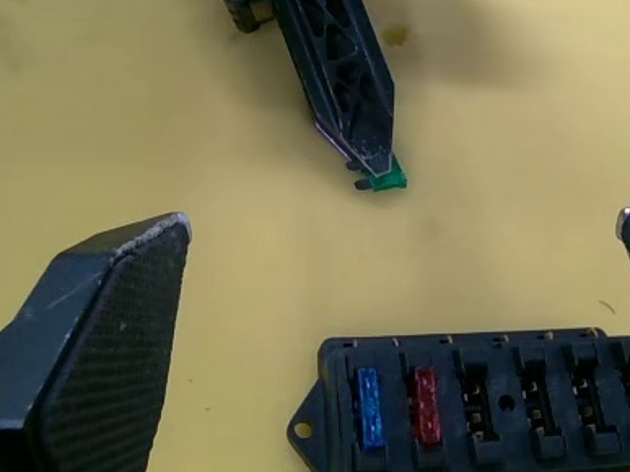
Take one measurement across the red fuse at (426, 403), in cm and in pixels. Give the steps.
Physical size: about 2.0 cm
Opposite edges: (425, 368), (429, 447)
Size in pixels = sqrt((429 - 425)^2 + (447 - 368)^2) = 79 px
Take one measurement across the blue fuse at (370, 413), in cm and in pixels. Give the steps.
Physical size: about 2.1 cm
Opposite edges: (366, 367), (374, 450)
Size in pixels = sqrt((374 - 366)^2 + (450 - 367)^2) = 83 px
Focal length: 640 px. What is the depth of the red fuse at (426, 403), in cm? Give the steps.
Distance from the camera = focal length * physical size / size in pixels = 640 * 2.0 / 79 = 16.2 cm
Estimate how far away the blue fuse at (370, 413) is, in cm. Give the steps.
Distance from the camera = focal length * physical size / size in pixels = 640 * 2.1 / 83 = 16.2 cm
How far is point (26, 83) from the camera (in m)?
0.24
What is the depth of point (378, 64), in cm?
22.4
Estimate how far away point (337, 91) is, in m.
0.22
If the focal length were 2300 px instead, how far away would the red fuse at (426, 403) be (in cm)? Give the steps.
Distance from the camera = focal length * physical size / size in pixels = 2300 * 2.0 / 79 = 58.2 cm
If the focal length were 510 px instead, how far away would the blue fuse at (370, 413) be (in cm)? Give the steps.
Distance from the camera = focal length * physical size / size in pixels = 510 * 2.1 / 83 = 12.9 cm
